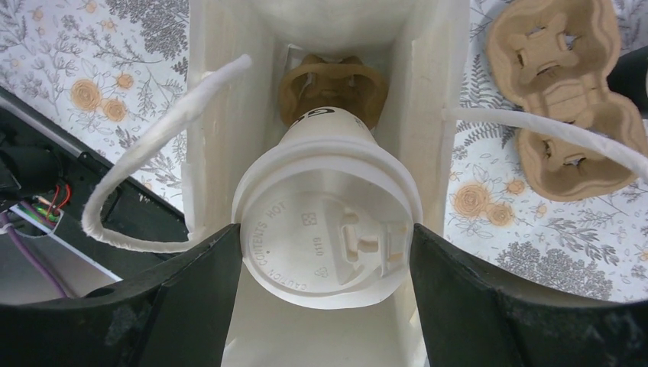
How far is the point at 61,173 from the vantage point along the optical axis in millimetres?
419

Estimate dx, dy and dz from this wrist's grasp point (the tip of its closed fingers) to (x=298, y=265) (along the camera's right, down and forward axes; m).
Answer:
(-0.012, 0.016, -0.006)

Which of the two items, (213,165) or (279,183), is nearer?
(279,183)

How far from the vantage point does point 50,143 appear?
1.386ft

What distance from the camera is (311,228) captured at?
138 millimetres

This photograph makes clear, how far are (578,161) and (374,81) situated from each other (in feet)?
0.863

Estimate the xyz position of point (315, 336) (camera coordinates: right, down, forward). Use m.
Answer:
(-0.007, 0.087, 0.192)

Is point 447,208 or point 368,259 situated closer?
point 368,259

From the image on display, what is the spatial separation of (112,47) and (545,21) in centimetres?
49.9

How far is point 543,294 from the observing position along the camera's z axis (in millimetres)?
68

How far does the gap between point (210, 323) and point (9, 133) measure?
1.657 ft

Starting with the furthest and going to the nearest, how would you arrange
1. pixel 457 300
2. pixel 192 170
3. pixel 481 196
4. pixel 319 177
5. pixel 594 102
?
pixel 481 196 → pixel 594 102 → pixel 192 170 → pixel 319 177 → pixel 457 300

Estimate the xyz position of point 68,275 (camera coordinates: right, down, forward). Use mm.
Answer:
(-363, 124, 459)

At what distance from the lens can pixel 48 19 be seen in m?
0.403

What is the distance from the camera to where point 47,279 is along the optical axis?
1.498 feet

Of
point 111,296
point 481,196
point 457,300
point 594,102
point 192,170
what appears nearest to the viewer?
point 111,296

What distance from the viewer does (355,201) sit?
0.133 m

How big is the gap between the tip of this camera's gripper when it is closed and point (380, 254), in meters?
0.027

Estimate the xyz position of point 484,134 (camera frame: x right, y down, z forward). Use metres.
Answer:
(0.190, -0.064, 0.399)

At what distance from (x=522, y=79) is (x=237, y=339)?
390mm

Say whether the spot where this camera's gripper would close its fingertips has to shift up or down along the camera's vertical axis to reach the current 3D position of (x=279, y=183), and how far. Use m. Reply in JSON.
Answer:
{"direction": "up", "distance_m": 0.020}

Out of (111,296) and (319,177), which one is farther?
(319,177)

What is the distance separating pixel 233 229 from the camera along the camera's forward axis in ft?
0.433

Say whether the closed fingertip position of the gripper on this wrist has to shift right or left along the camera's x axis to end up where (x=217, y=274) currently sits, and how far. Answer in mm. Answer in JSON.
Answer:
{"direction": "left", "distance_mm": 36}

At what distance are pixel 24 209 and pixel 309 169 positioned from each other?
1.693 feet

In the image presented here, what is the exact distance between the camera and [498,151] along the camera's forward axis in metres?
0.401

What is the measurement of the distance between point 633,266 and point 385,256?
0.462 meters
